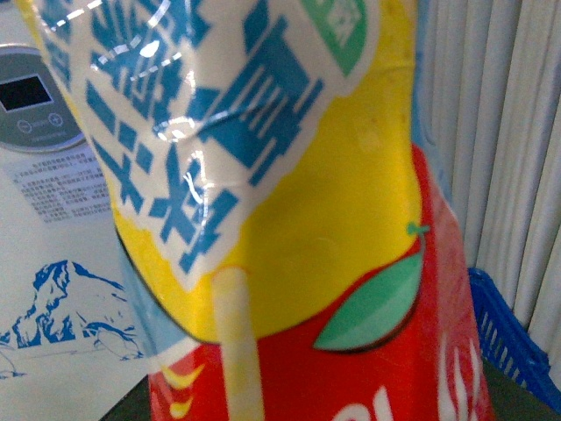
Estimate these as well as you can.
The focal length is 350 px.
How far off is the drink located at [289, 220] from whoever took this picture in millimeters? -> 62 mm
Quick check: how far is the point at [546, 203] from the drink located at [289, 220] in millimeters? -> 418 mm
So how far away from us is the point at [348, 79] in this picture in millimeters? -> 63 mm
How far is the point at [348, 78] from me, looking through this camera in millimeters? -> 63 mm
Distance of the point at [316, 174] from the lens in millimeters? -> 63 mm
How far away does the point at [546, 203] sit from the point where this was shot in millimeters? -> 370 mm
What's the distance from my viewpoint to the point at [225, 229] in millimeters? -> 60 mm
